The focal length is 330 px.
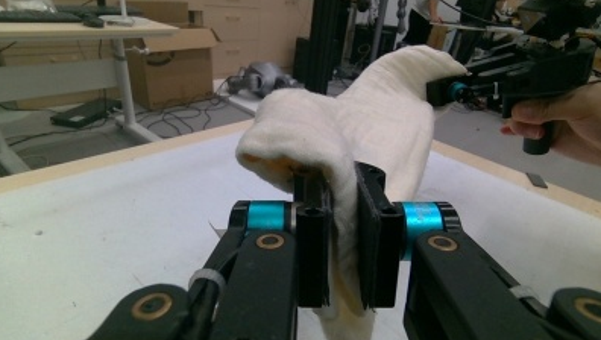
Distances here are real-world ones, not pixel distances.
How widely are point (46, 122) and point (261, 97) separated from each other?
55.36 inches

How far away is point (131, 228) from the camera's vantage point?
1.048 feet

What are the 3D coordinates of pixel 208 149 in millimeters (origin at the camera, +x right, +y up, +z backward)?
(-133, 30, -479)

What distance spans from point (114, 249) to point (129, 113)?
181.0 centimetres

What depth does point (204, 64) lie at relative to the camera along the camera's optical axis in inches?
96.24

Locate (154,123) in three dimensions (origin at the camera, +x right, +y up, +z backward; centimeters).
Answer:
(-93.8, 29.6, -211.9)

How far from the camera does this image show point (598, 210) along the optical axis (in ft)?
1.49

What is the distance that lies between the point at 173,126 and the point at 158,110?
321mm

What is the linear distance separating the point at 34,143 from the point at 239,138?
181.2 centimetres

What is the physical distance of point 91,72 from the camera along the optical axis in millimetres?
1696

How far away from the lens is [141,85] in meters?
2.22

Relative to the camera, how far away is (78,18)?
1.34 metres

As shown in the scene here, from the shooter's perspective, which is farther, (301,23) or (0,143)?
(301,23)

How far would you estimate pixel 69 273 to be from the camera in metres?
0.27

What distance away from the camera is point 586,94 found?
0.27 meters

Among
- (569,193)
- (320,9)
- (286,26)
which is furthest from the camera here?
(286,26)

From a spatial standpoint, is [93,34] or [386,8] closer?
[93,34]
